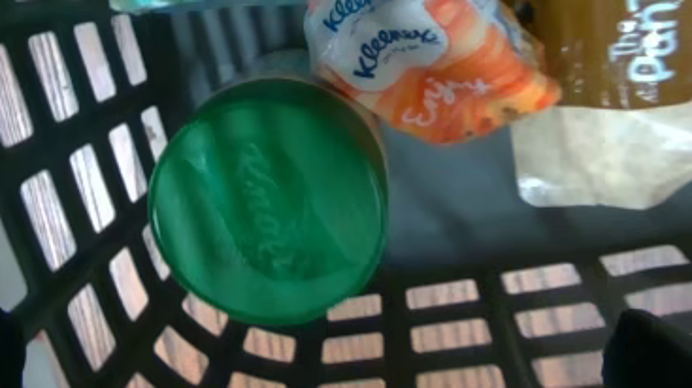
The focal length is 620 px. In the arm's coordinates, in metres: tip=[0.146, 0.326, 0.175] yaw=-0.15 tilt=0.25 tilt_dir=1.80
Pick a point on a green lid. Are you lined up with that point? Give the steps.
Green lid: at (268, 193)
Where the gripper would land: (328, 189)
Gap right in the image ~ -0.017 m
Gap up in the image ~ -0.003 m
Image right, in the arm's axes = (cos(yaw), sin(yaw)) = (cos(-0.15), sin(-0.15)) = (0.989, -0.149)
Image up, in the arm's axes = (-sin(yaw), cos(yaw)) = (0.149, 0.989)
Move = gap right * image right + gap up * image up = -0.017 * (0.989, -0.149) + (-0.003) * (0.149, 0.989) = (-0.017, 0.000) m
Goal = tip + move = (0.146, 0.326) + (-0.017, 0.000) = (0.129, 0.326) m
Length of the move = sqrt((-0.017)**2 + 0.000**2) = 0.017 m
Lined up (within 0.02 m)? 0.017 < 0.02, so yes
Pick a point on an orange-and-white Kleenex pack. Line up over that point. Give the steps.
Orange-and-white Kleenex pack: at (423, 48)
Where the gripper would land: (328, 189)
Gap right in the image ~ 0.025 m
Gap up in the image ~ 0.036 m
Image right, in the arm's axes = (cos(yaw), sin(yaw)) = (cos(-0.15), sin(-0.15)) = (0.989, -0.149)
Image up, in the arm's axes = (-sin(yaw), cos(yaw)) = (0.149, 0.989)
Move = gap right * image right + gap up * image up = 0.025 * (0.989, -0.149) + 0.036 * (0.149, 0.989) = (0.030, 0.032) m
Goal = tip + move = (0.146, 0.326) + (0.030, 0.032) = (0.176, 0.358) m
Length of the move = sqrt(0.030**2 + 0.032**2) = 0.044 m
Already lined up (within 0.02 m)? 0.044 >= 0.02, so no
